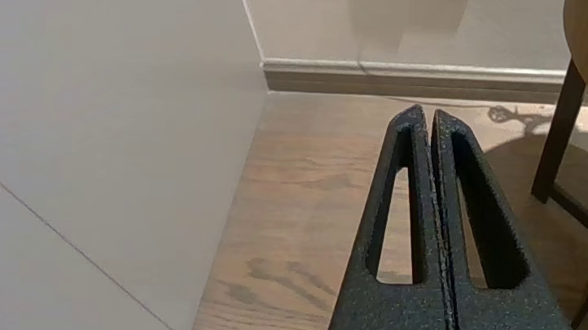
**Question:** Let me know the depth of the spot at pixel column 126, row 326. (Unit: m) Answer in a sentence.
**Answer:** Seen from the camera, the spot at pixel column 126, row 326 lies at a depth of 0.686 m.

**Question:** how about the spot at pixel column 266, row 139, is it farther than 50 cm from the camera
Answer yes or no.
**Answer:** yes

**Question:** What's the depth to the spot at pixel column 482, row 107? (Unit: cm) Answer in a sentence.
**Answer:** From the lens, the spot at pixel column 482, row 107 is about 96.7 cm away.

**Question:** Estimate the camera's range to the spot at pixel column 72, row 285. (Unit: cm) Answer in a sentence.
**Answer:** Along the camera's viewing axis, the spot at pixel column 72, row 285 is 58.6 cm out.

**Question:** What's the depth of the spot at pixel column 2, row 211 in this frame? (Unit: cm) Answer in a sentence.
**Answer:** The spot at pixel column 2, row 211 has a depth from the camera of 49.6 cm.

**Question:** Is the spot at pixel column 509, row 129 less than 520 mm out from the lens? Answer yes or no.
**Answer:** no

